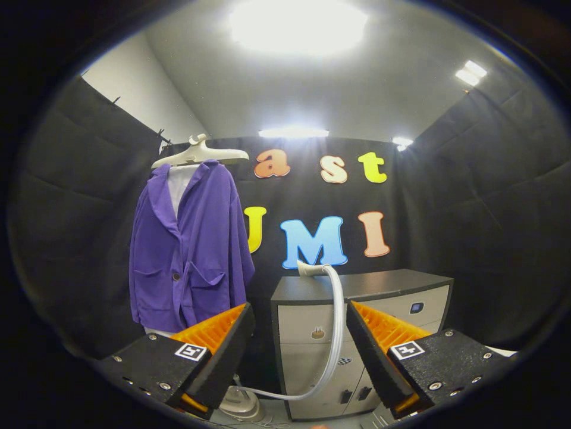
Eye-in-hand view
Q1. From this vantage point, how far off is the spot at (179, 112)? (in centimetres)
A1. About 214 cm.

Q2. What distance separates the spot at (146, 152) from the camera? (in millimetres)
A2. Maybe 1108 mm.

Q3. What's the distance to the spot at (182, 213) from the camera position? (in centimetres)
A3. Roughly 51 cm.

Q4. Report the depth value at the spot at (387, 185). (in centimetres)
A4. Around 108 cm.

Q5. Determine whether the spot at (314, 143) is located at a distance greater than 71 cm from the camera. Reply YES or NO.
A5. YES.

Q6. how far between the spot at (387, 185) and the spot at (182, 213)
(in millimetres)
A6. My estimate is 1108 mm.

